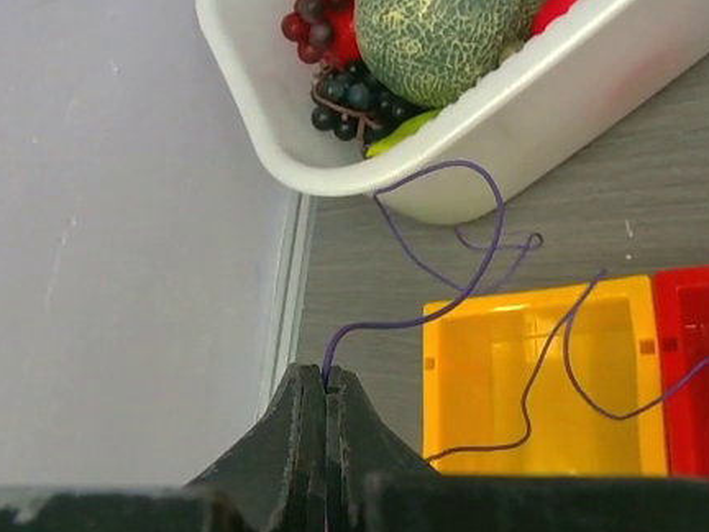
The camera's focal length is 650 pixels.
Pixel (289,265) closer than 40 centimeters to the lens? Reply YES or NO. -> NO
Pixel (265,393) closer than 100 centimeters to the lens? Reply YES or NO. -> YES
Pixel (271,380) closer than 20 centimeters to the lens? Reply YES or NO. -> NO
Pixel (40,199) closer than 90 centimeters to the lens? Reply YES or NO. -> YES
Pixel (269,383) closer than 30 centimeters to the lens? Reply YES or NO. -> NO
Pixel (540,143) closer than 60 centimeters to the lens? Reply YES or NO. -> YES
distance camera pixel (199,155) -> 52.4 centimeters
